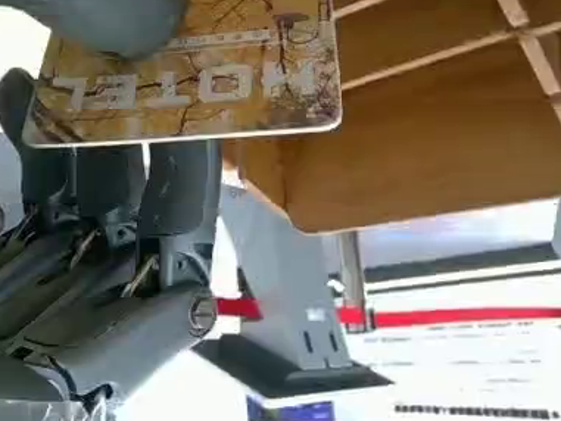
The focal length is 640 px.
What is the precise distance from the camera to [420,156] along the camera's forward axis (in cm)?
22.4

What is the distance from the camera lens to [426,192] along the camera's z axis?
0.220 metres

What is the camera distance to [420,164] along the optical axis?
0.223 m

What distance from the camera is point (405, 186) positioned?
22.4 centimetres

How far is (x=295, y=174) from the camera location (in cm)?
24.8
